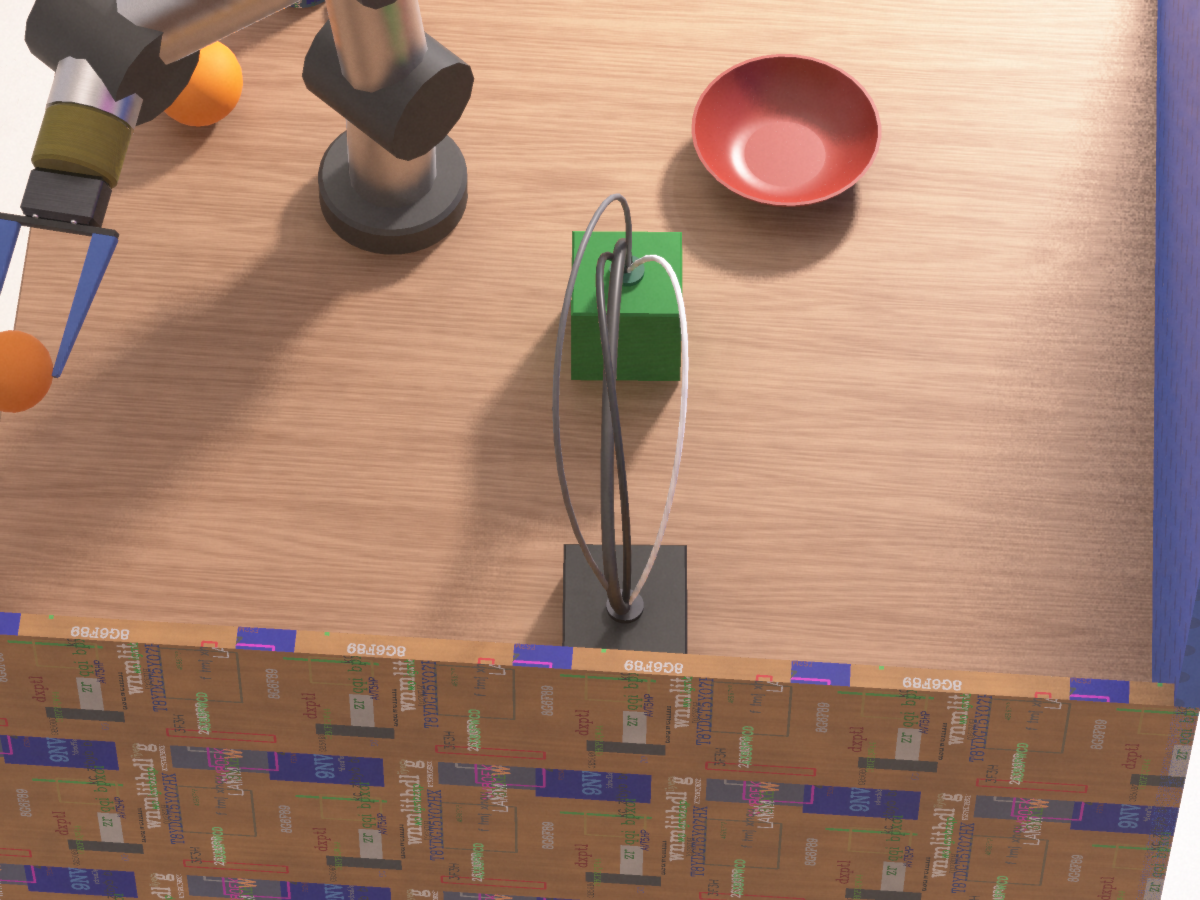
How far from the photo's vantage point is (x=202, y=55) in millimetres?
4312

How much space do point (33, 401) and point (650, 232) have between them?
549mm

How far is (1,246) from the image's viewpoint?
4030mm

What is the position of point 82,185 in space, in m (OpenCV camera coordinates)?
(-0.414, -0.212, 4.021)

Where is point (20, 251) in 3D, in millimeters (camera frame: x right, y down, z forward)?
(-624, -214, 5409)

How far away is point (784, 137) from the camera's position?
4.35 m

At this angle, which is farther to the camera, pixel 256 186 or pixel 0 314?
pixel 0 314

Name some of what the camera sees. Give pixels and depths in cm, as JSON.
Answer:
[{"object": "bowl", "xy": [786, 130], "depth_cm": 435.6}]

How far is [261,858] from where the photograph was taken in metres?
4.13

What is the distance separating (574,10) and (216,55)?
0.33 meters

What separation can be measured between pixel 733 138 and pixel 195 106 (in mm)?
465

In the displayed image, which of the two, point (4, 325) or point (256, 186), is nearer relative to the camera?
point (256, 186)

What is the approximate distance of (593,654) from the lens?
3.85 metres

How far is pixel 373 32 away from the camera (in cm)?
405.3

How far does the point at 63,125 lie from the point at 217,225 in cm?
31.0

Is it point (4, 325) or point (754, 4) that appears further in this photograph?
point (4, 325)

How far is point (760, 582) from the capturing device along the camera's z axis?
161.61 inches

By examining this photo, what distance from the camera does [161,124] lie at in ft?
14.31
